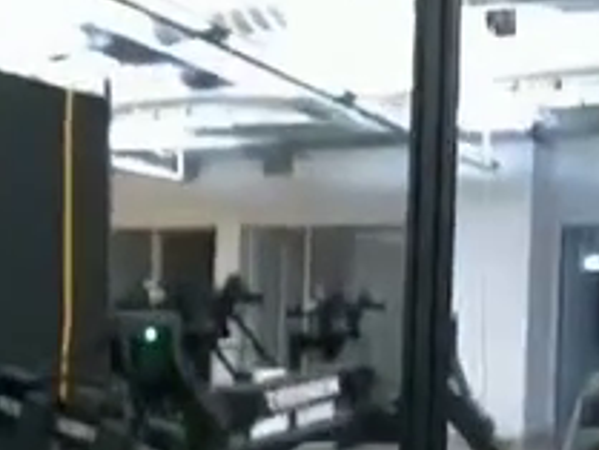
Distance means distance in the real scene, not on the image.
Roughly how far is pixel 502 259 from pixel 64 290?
104.79 inches

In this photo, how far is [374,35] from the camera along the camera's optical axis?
4.679 meters

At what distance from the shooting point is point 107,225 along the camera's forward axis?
282.8cm

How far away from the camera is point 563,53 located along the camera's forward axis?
463.3 centimetres

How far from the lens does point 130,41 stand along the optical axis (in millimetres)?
4813

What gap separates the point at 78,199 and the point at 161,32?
2.122 m

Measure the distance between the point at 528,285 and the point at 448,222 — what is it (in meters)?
4.031

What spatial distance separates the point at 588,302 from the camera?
14.946 feet

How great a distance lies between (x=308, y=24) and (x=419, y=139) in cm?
391.0

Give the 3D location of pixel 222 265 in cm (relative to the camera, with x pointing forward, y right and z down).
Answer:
(489.3, -38.2, 21.8)

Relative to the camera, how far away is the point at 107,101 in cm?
289.6

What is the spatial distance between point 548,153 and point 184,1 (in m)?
1.954

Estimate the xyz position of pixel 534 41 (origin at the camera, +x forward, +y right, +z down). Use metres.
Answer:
(4.584, 1.172, -0.904)

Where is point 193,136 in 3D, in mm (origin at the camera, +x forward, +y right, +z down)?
(5072, -535, -453)

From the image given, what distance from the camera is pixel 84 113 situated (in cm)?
282.8

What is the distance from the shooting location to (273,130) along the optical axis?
16.389ft

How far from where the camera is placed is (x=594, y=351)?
4484 millimetres
